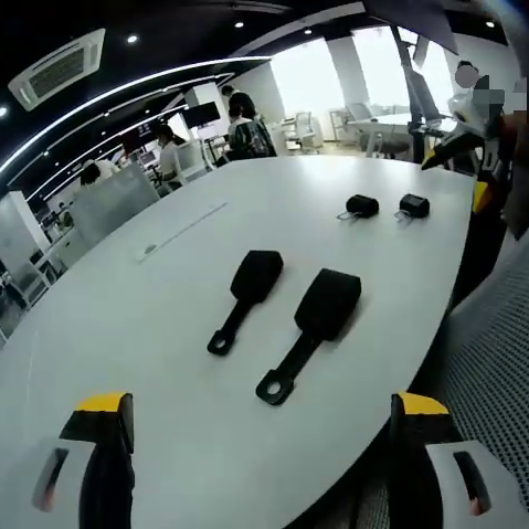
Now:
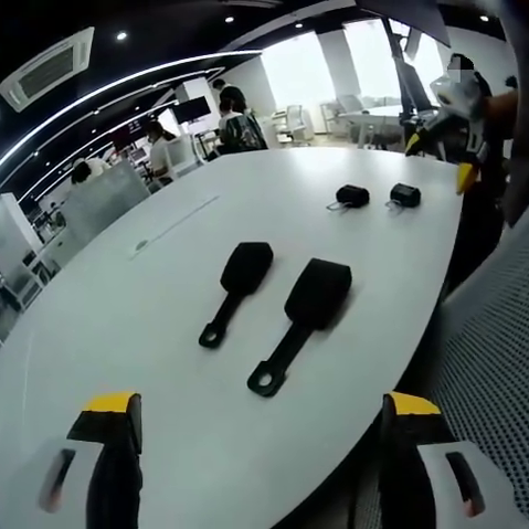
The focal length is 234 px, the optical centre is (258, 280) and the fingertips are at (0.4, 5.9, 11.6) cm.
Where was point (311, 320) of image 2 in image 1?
[321, 330]
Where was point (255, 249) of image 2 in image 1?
[265, 257]
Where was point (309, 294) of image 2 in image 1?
[319, 304]
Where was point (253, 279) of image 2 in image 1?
[263, 288]
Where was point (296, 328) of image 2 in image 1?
[305, 337]
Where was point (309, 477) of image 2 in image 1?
[314, 484]
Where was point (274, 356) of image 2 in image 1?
[283, 364]
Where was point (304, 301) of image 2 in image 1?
[314, 311]
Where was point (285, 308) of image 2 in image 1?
[295, 317]
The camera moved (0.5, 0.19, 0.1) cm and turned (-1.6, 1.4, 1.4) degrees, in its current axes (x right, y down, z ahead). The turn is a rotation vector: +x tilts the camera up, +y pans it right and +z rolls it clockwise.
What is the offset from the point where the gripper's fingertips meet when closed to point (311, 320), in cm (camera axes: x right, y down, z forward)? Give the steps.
In image 1: (321, 330)
Lens distortion: small
Corrected for the turn = (321, 330) rotated by (1.6, -1.4, -1.4) degrees = (316, 321)
Shift in x = 316 - 311 = 5 px, too small to triangulate
Estimated depth: about 21.5 cm
Right of the camera: about 5.1 cm
Down from the camera: about 3.8 cm
From the fingertips = (right, down, depth) - fingertips = (5.1, 3.8, 21.5) - (0.4, 5.9, 11.6) = (4.7, -2.1, 9.9) cm
If I closed now, would that point be between the fingertips? no
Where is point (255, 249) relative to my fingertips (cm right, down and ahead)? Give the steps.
In image 1: (265, 257)
Lens distortion: small
Corrected for the turn = (265, 257) rotated by (1.6, -1.4, -1.4) degrees = (259, 250)
Shift in x = 259 - 255 = 4 px, too small to triangulate
Estimated depth: about 30.3 cm
Right of the camera = (x - centre x) * depth / focal length = (255 - 258) * 30.3 / 234 = -0.4 cm
Down from the camera = (y - centre y) * depth / focal length = (249 - 280) * 30.3 / 234 = -4.0 cm
From the fingertips = (right, down, depth) - fingertips = (-0.4, -4.0, 30.3) - (0.4, 5.9, 11.6) = (-0.8, -9.9, 18.7) cm
If I closed now, would that point be between the fingertips? no
